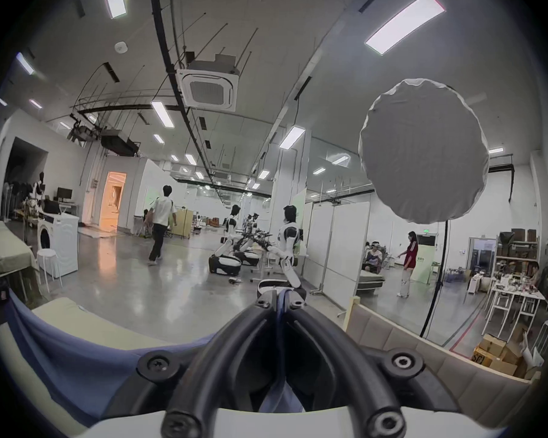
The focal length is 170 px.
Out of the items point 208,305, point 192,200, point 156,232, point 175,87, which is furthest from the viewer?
point 192,200

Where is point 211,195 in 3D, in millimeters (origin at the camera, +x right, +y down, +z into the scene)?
(-2971, -1133, 7771)

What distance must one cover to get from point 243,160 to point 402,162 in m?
8.83

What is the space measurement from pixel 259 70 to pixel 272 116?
2.15 metres

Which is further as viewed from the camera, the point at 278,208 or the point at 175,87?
the point at 278,208

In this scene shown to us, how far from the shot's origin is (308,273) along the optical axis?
12.553ft

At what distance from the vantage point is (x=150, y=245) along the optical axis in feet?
15.42

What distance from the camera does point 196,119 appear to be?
6.07 meters

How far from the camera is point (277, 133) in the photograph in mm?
6538

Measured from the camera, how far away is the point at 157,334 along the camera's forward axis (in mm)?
1184

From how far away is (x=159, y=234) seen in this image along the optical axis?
327.8cm

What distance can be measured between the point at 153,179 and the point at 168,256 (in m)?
4.26

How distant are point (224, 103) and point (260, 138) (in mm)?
4759

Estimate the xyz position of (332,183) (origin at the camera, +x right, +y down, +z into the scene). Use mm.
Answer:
(3309, -2038, 9372)

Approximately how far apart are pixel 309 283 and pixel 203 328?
2740 millimetres

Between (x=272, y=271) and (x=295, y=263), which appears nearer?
(x=295, y=263)

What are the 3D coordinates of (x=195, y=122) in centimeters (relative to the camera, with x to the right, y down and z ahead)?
(-340.9, -419.7, 627.1)

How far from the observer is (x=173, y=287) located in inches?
94.70

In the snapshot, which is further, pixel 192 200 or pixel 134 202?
pixel 192 200

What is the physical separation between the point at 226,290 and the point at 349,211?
2.53 meters

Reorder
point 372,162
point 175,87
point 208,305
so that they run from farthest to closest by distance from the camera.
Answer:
1. point 175,87
2. point 208,305
3. point 372,162

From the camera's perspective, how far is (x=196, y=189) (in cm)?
762.5

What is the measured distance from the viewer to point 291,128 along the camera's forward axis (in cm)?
356.4
